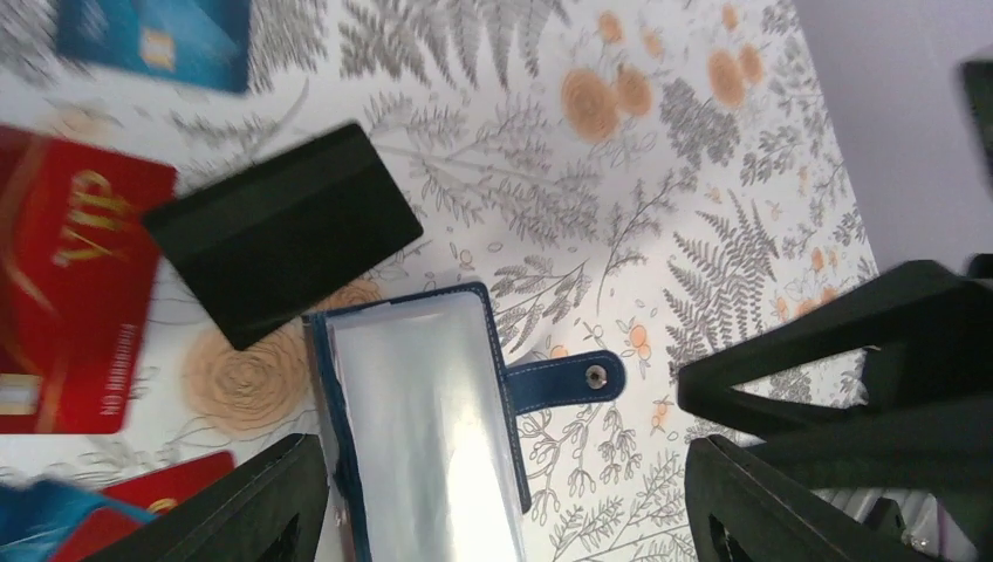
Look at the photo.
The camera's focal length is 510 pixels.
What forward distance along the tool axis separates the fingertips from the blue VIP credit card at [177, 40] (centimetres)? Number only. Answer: 11.5
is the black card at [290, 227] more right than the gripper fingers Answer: No
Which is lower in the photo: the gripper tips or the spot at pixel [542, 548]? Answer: The spot at pixel [542, 548]
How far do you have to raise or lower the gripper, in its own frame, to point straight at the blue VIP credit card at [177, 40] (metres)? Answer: up 0.073
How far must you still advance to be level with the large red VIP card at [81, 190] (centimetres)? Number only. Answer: 7.5
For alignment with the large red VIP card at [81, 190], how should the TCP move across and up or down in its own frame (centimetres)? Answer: left 12.9; up 3.2
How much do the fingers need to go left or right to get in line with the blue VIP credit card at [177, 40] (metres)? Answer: left 0.113
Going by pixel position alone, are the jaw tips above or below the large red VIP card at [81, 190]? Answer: Below
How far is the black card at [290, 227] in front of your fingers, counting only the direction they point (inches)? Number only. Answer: 4.0
